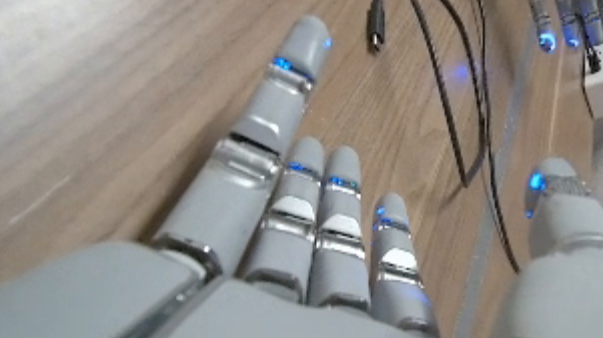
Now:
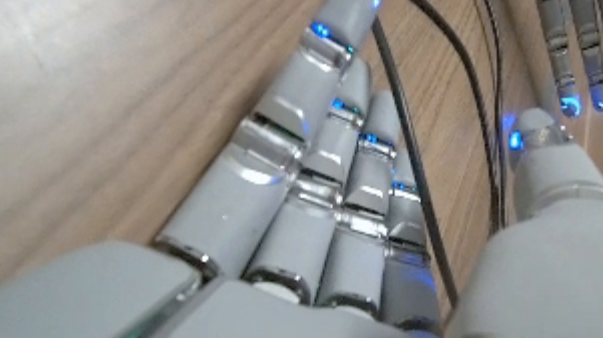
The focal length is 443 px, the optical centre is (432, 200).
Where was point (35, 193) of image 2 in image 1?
[264, 64]
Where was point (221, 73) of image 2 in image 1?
[328, 17]
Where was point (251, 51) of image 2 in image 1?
[340, 6]
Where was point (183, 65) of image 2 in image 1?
[312, 10]
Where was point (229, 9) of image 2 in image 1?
out of view
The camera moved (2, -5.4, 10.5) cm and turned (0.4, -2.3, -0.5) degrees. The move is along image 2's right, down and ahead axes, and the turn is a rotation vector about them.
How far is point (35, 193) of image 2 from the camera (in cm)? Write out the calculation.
In image 1: (264, 64)
Lens distortion: small, but non-square pixels can throw off triangulation
Depth by eye ≈ 9.7 cm
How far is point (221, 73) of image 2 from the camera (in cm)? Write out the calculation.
In image 1: (328, 17)
Lens distortion: small, but non-square pixels can throw off triangulation
Depth by eye ≈ 13.9 cm
